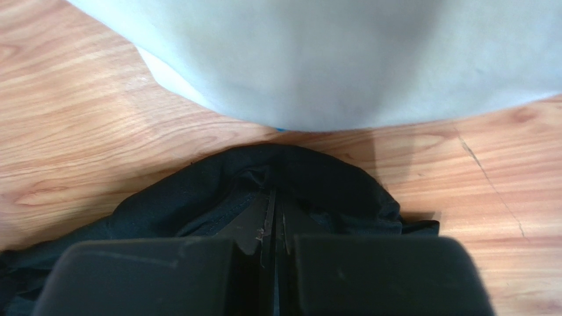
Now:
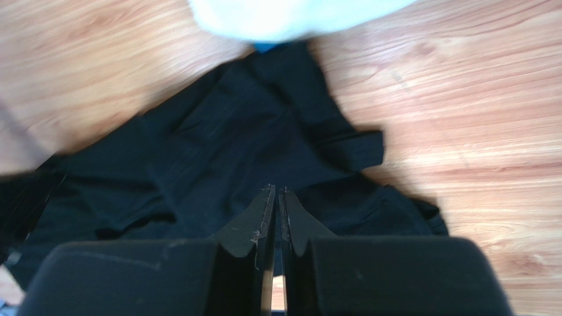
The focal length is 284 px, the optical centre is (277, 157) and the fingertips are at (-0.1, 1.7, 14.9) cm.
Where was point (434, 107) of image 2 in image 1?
[507, 180]
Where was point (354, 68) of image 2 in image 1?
[409, 136]
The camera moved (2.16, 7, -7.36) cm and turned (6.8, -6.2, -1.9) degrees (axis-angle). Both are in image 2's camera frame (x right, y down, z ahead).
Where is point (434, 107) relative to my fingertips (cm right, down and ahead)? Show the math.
Match in image 1: (507, 180)
Lens distortion: small
Without the rotation = (507, 180) rotated by (-6.8, 6.2, 1.9) degrees = (567, 228)
Disparity in x = 567 - 434 = 133 px
Pixels from centre = 567 - 277 = 290 px
Depth = (focal length * move right - pixels from centre * move ahead) / disparity = (284 * 2.16 - 290 * (-7.36)) / 133 = (613.44 - (-2134.4)) / 133 = 2747.84 / 133 = 20.7 cm
Right of the camera = (x - centre x) * depth / focal length = (434 - 277) * 20.7 / 284 = 11.4 cm
Down from the camera = (y - centre y) * depth / focal length = (107 - 157) * 20.7 / 284 = -3.6 cm
From the fingertips = (right, down, depth) - fingertips = (11.4, -3.6, 20.7) - (-0.1, 1.7, 14.9) = (11.5, -5.3, 5.8) cm
If I closed now, would that point be between the fingertips? no
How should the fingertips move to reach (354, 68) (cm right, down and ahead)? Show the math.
Match in image 1: (409, 136)
Lens distortion: small
Without the rotation = (409, 136) rotated by (-6.8, 6.2, 1.9) degrees = (448, 175)
Disparity in y = 175 - 68 = 107 px
Pixels from centre = 175 - 157 = 18 px
Depth = (focal length * move down - pixels from centre * move ahead) / disparity = (284 * 7 - 18 * (-7.36)) / 107 = (1988 - (-132.48)) / 107 = 2120.48 / 107 = 19.8 cm
Right of the camera = (x - centre x) * depth / focal length = (354 - 277) * 19.8 / 284 = 5.4 cm
Down from the camera = (y - centre y) * depth / focal length = (68 - 157) * 19.8 / 284 = -6.2 cm
From the fingertips = (right, down, depth) - fingertips = (5.4, -6.2, 19.8) - (-0.1, 1.7, 14.9) = (5.5, -7.9, 4.9) cm
If I closed now, would that point be between the fingertips? no
